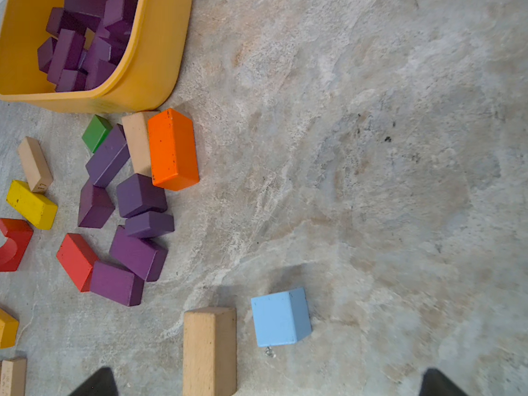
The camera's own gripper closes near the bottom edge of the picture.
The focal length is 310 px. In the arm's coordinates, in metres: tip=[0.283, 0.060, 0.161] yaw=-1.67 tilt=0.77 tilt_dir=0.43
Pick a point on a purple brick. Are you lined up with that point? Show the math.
Purple brick: at (140, 253)
Spot straight below the gripper: (366, 320)
Offset right in the picture ~ -0.215 m
Offset up in the picture ~ 0.047 m
Picture right, in the arm's axes = (cos(yaw), sin(yaw)) = (cos(-1.67), sin(-1.67)) = (-0.099, -0.995)
Picture up, in the arm's axes = (-sin(yaw), cos(yaw)) = (0.995, -0.099)
Move = offset right * picture right + offset up * picture up = -0.215 * (-0.099, -0.995) + 0.047 * (0.995, -0.099) = (0.068, 0.209) m
Target = tip + move = (0.283, 0.060) + (0.068, 0.209) = (0.351, 0.269) m
Length of the move = sqrt(0.068**2 + 0.209**2) = 0.220 m
Lined up (within 0.02 m)? 0.220 >= 0.02, so no
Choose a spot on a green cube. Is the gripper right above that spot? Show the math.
Green cube: at (100, 127)
Spot straight below the gripper: (366, 320)
Offset right in the picture ~ -0.292 m
Offset up in the picture ~ 0.185 m
Picture right, in the arm's axes = (cos(yaw), sin(yaw)) = (cos(-1.67), sin(-1.67)) = (-0.099, -0.995)
Picture up, in the arm's axes = (-sin(yaw), cos(yaw)) = (0.995, -0.099)
Move = offset right * picture right + offset up * picture up = -0.292 * (-0.099, -0.995) + 0.185 * (0.995, -0.099) = (0.213, 0.272) m
Target = tip + move = (0.283, 0.060) + (0.213, 0.272) = (0.496, 0.332) m
Length of the move = sqrt(0.213**2 + 0.272**2) = 0.345 m
Lined up (within 0.02 m)? 0.345 >= 0.02, so no
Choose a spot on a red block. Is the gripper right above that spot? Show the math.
Red block: at (75, 255)
Spot straight below the gripper: (366, 320)
Offset right in the picture ~ -0.317 m
Offset up in the picture ~ 0.046 m
Picture right, in the arm's axes = (cos(yaw), sin(yaw)) = (cos(-1.67), sin(-1.67)) = (-0.099, -0.995)
Picture up, in the arm's axes = (-sin(yaw), cos(yaw)) = (0.995, -0.099)
Move = offset right * picture right + offset up * picture up = -0.317 * (-0.099, -0.995) + 0.046 * (0.995, -0.099) = (0.077, 0.311) m
Target = tip + move = (0.283, 0.060) + (0.077, 0.311) = (0.360, 0.371) m
Length of the move = sqrt(0.077**2 + 0.311**2) = 0.320 m
Lined up (within 0.02 m)? 0.320 >= 0.02, so no
